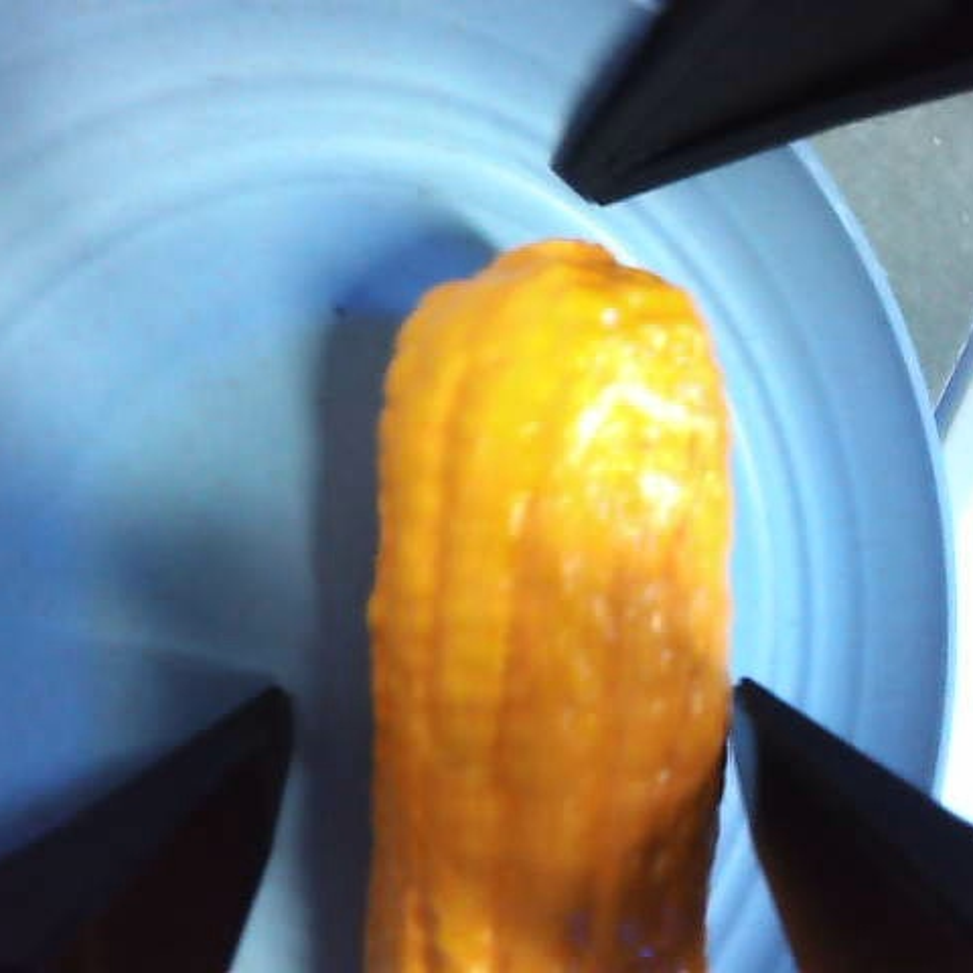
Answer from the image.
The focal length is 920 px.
From the wrist camera, does the plate at pixel <155, 228> show up left or right of the gripper? Left
What vertical offset, in the gripper frame, lies between the plate at pixel <155, 228> and the gripper's approach axis? (in centimeters) Roughly is fine. 6 cm up
By how much should the gripper move forward to bring its tips level with the plate at pixel <155, 228>? (in centimeters) Roughly is fine. 2 cm
